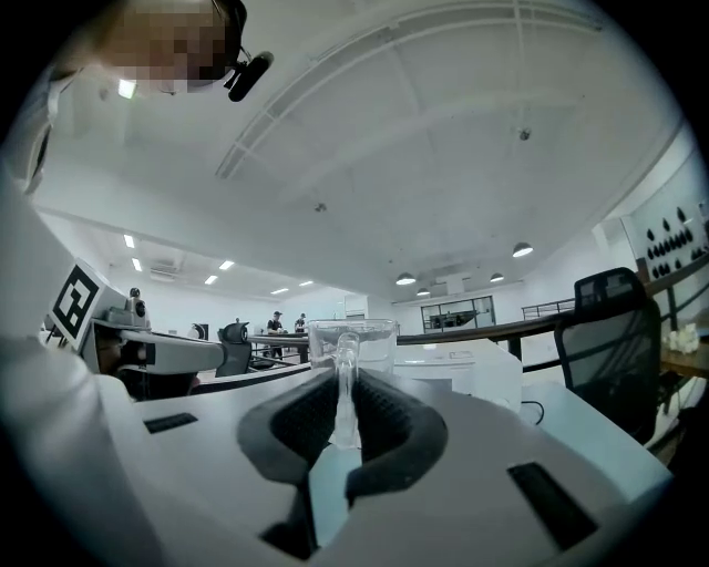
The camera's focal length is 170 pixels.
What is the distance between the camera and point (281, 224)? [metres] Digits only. 3.13
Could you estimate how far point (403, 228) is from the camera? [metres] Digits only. 4.29
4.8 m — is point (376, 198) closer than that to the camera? Yep
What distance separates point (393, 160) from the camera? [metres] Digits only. 2.47
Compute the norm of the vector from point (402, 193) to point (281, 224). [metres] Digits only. 2.57
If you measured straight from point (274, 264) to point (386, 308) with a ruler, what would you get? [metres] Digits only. 5.32
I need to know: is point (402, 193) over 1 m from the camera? Yep
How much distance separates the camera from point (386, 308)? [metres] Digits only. 7.25
